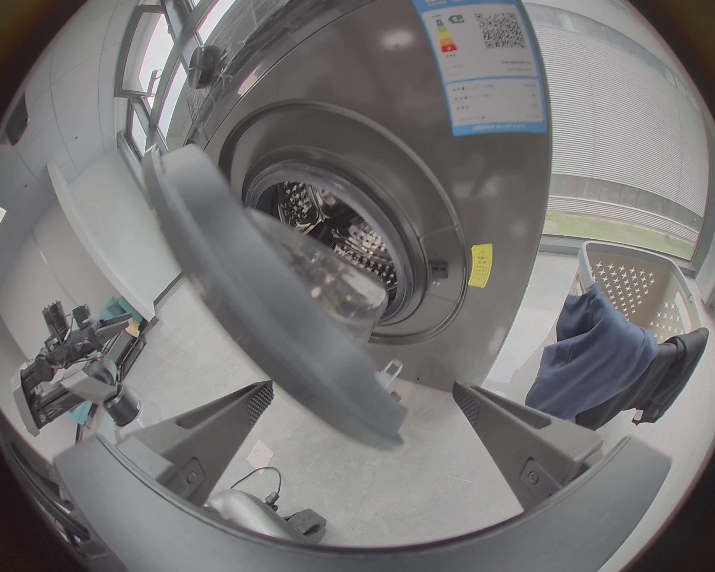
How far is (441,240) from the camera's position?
18.1cm

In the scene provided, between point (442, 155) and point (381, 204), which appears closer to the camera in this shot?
point (442, 155)

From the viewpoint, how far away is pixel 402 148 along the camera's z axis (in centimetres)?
13.2

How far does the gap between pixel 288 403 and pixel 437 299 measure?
0.670 metres

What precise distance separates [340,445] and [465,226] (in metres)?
0.636

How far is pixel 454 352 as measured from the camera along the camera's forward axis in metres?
0.313

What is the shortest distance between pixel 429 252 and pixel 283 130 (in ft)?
0.668

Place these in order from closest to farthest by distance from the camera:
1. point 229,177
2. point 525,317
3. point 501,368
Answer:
point 229,177
point 501,368
point 525,317

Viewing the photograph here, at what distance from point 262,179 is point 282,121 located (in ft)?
0.306

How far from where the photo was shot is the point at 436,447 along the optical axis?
15.59 inches

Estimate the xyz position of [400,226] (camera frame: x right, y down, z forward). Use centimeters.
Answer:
(4.5, -6.2, 19.6)

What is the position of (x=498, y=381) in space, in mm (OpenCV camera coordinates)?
(410, 278, 452)

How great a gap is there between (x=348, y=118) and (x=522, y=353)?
71.7cm

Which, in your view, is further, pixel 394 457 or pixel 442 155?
pixel 394 457

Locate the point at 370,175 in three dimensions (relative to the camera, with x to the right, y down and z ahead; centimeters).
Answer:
(1.2, -10.4, 16.7)

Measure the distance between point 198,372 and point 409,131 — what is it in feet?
4.630

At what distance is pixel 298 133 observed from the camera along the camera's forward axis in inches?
6.26

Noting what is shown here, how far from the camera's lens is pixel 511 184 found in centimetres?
11.1

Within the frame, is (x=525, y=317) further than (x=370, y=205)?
Yes

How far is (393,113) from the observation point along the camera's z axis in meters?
0.113

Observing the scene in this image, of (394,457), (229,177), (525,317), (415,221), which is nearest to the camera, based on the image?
(415,221)

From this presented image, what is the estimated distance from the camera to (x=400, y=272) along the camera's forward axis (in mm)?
241

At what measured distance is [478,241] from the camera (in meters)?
0.158
